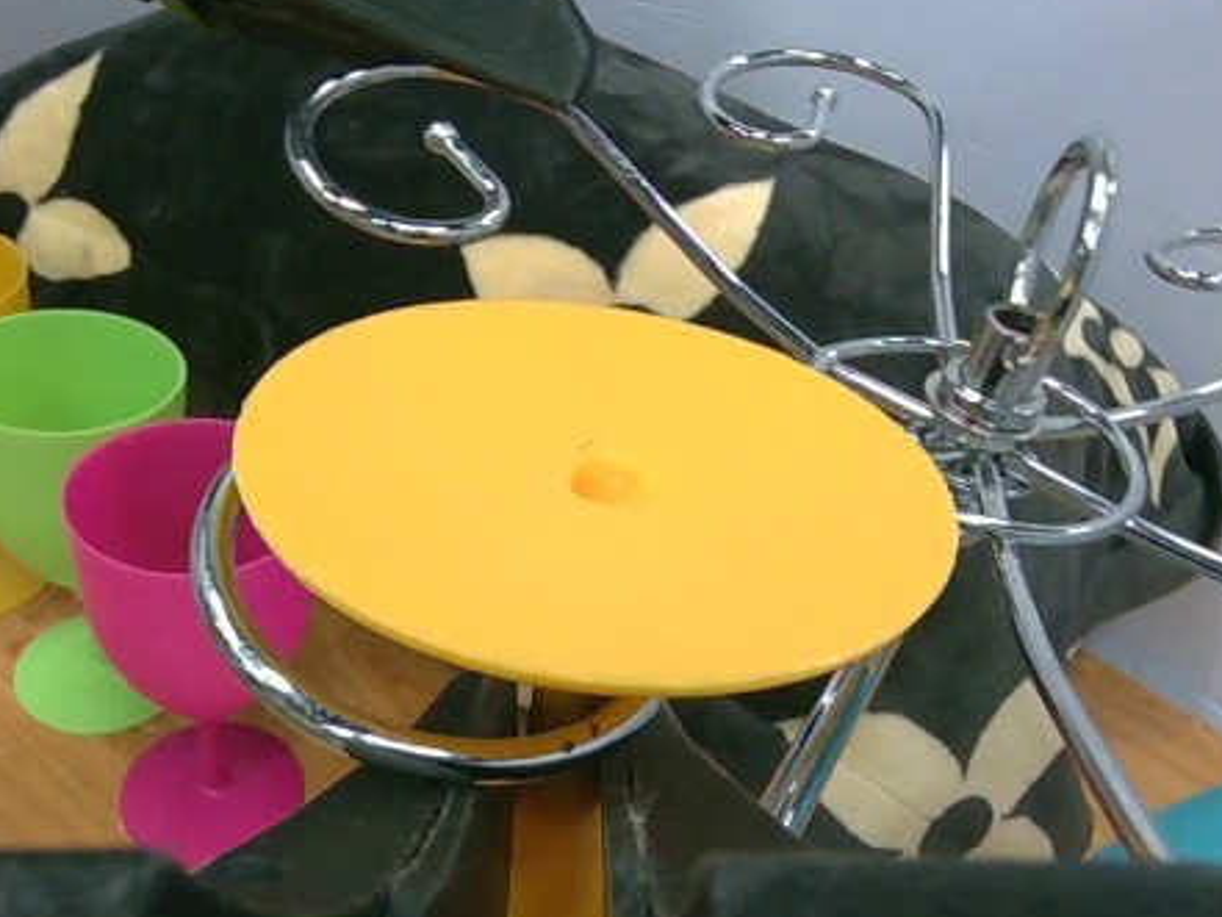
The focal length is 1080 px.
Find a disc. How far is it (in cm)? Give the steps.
Position in the image: (550, 494)
Edges: (236, 434), (953, 565)
Span in pixels = sqrt((953 - 236)^2 + (565 - 434)^2) = 729 px
Actual span ≈ 7.3 cm
Depth = focal length * actual span / span in pixels = 1080 * 7.3 / 729 = 10.8 cm
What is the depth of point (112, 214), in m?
0.527
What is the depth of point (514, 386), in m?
0.126
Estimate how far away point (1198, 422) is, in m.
0.547
